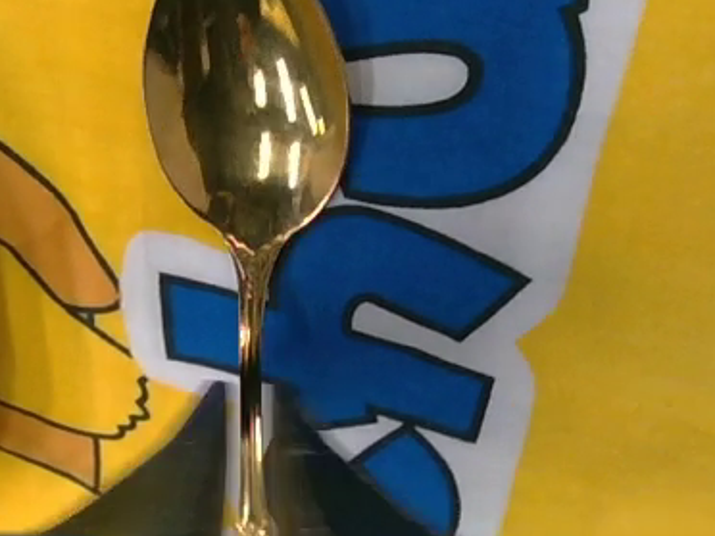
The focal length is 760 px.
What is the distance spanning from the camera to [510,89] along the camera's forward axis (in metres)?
0.119

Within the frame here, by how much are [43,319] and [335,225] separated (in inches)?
2.90

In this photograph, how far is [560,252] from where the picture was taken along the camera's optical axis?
0.423 feet

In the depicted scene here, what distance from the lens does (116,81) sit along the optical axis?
0.436 ft

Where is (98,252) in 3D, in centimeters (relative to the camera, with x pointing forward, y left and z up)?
(15.0, 5.3, 0.3)

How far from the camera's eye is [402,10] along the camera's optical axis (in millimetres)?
118

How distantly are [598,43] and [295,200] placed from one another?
0.168ft

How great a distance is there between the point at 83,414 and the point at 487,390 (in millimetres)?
95

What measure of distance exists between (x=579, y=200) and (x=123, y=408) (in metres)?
0.109

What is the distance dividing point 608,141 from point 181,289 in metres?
0.083

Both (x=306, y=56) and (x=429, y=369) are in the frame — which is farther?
(x=429, y=369)

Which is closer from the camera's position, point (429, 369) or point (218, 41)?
point (218, 41)

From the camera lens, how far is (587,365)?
13.7 centimetres

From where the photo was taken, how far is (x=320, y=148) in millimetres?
122

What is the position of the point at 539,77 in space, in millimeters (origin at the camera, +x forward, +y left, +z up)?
(118, -27, 29)

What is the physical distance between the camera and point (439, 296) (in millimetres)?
138

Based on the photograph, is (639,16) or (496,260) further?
(496,260)

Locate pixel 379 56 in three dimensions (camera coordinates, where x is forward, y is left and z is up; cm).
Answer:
(12.2, -0.3, 3.3)

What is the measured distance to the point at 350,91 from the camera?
0.125m

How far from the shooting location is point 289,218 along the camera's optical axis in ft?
0.417
